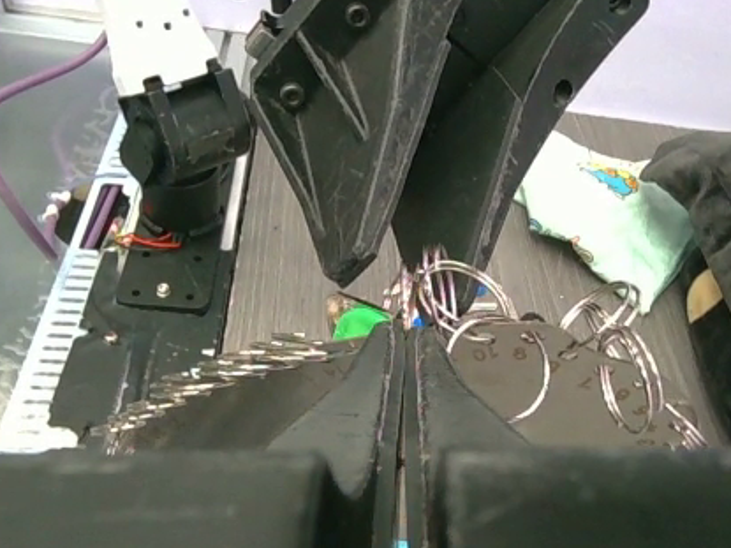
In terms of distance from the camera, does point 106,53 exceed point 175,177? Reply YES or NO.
YES
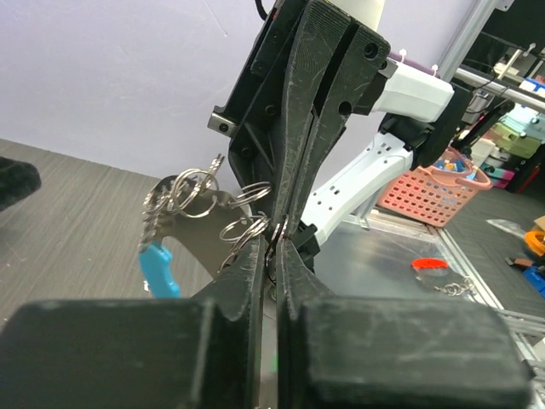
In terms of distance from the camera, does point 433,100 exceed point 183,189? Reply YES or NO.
YES
